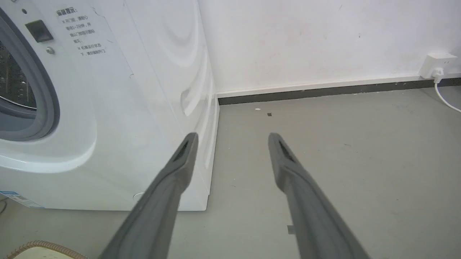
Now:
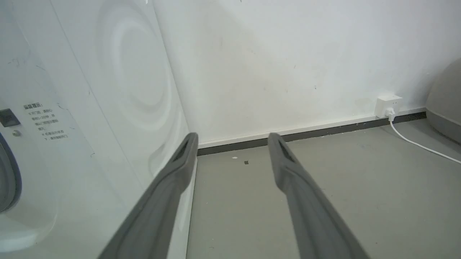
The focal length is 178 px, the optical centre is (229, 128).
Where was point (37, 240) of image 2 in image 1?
[78, 165]
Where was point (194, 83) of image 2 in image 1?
[221, 23]
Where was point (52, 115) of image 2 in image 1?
[88, 23]
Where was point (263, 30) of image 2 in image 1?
out of view
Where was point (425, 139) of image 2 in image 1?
out of view
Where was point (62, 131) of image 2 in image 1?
[99, 44]
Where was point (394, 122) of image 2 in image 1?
[439, 85]
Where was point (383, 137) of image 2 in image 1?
[423, 100]
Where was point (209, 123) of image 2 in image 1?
[234, 70]
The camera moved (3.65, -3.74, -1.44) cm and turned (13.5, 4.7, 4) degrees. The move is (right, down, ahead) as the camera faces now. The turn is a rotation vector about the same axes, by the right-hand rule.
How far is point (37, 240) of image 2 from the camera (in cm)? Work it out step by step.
Match in image 1: (78, 165)
Lens distortion: too large to triangulate
Depth: about 30.5 cm
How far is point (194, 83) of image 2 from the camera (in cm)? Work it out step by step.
Match in image 1: (221, 23)
Lens distortion: small
Corrected for the turn = (221, 23) rotated by (-13.5, -4.7, -4) degrees = (202, 74)
Disparity in y = 74 - 83 = -9 px, too small to triangulate
Depth: about 69.6 cm
